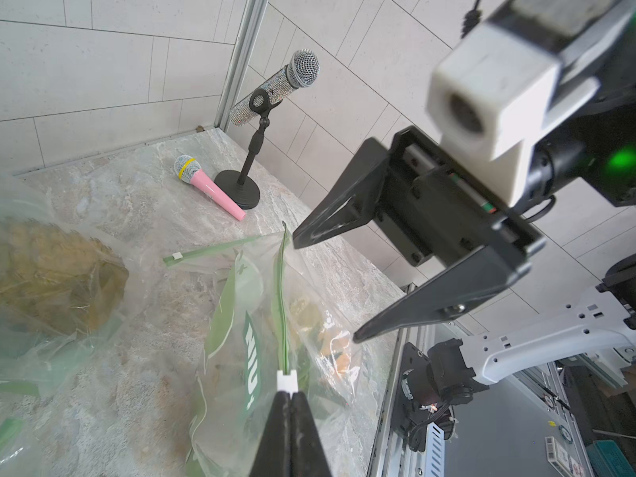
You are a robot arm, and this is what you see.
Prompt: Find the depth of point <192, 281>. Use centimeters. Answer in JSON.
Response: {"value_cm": 42.9}

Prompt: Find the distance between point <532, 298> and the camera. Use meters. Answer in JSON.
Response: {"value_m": 0.701}

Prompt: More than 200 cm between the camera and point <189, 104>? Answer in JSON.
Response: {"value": false}

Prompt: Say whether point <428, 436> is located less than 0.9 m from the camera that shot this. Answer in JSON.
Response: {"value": true}

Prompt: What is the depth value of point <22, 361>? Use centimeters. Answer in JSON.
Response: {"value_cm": 21.0}

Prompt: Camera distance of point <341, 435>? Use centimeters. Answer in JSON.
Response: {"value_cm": 41.3}

